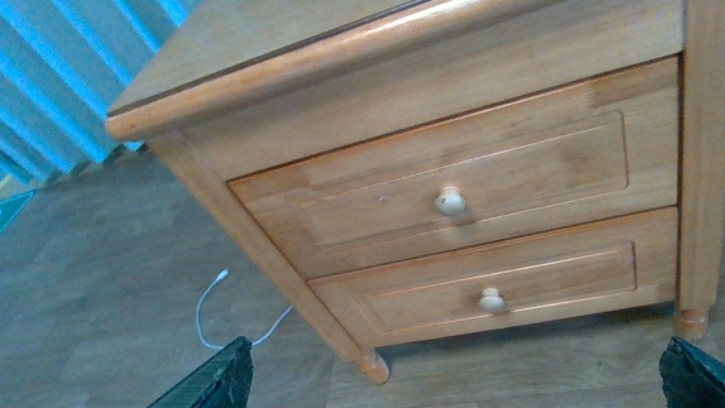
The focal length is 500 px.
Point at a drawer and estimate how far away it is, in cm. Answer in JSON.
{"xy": [613, 264], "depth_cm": 50.3}
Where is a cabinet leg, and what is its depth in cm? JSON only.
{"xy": [691, 321], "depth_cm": 58.2}
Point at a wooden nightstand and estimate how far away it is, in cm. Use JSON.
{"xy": [452, 129], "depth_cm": 39.5}
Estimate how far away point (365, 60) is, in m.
0.344
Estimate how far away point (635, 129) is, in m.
0.385
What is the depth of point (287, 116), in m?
0.394
